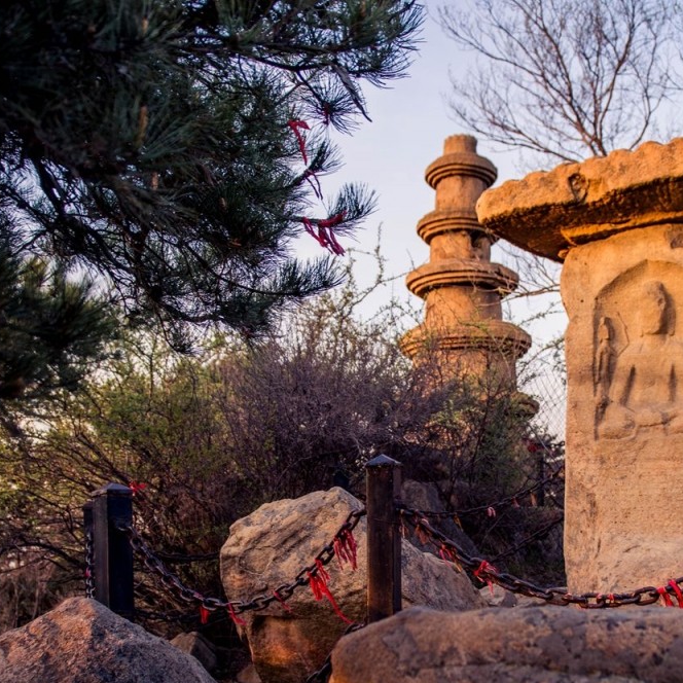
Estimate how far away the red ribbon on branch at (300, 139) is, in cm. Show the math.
Endpoints: (289, 119), (307, 165)
Physical size ≈ 19.2 cm
Apparent size = √((307 - 289)² + (165 - 119)²) = 49 px
Focal length ≈ 930 px
Distance = focal length × physical size / apparent size = 930 × 19.2 / 49 = 364.4 cm
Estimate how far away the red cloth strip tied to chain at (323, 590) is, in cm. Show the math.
Endpoints: (315, 562), (349, 624)
Physical size ≈ 31.9 cm
Apparent size = √((349 - 315)² + (624 - 562)²) = 71 px
Distance = focal length × physical size / apparent size = 930 × 31.9 / 71 = 417.8 cm
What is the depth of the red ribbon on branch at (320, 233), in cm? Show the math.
Endpoints: (342, 210), (342, 255)
Physical size ≈ 18.6 cm
Apparent size = 255 - 210 = 45 px
Distance = focal length × physical size / apparent size = 930 × 18.6 / 45 = 384.4 cm
